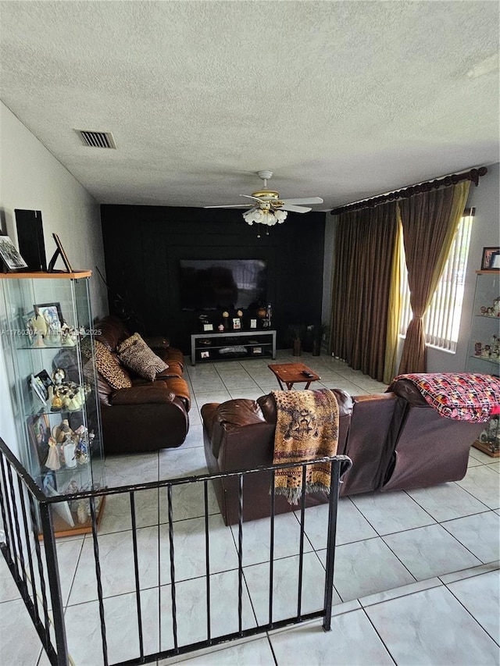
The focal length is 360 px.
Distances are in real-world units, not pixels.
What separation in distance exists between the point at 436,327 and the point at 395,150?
7.36ft

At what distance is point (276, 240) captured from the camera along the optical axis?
621 cm

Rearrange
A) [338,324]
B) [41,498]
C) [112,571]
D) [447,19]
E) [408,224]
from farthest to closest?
[338,324] > [408,224] > [112,571] > [447,19] > [41,498]

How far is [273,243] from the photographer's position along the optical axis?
6211 mm

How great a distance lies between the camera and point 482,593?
1791 mm

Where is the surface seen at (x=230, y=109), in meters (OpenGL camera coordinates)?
(-0.11, 1.28, -2.04)

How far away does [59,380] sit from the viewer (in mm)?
2193

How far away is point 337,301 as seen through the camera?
5.99 meters

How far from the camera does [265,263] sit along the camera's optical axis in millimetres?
6184

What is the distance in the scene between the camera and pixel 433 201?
393cm

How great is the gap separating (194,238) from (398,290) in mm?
3267

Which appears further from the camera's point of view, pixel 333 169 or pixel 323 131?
pixel 333 169

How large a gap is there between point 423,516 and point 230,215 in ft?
16.4

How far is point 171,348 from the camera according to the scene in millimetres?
5188

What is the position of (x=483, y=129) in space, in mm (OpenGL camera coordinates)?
(1566, 1364, -2391)

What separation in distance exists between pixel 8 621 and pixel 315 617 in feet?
4.64

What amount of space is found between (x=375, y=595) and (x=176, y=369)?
2.92m

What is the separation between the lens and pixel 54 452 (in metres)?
2.15

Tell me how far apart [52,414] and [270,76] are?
7.21ft

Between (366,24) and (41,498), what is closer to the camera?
(41,498)

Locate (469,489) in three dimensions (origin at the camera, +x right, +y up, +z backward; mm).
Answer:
(1642, -1170, -2666)

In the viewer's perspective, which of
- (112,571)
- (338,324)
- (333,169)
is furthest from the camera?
(338,324)

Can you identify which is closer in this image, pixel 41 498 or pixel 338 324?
pixel 41 498
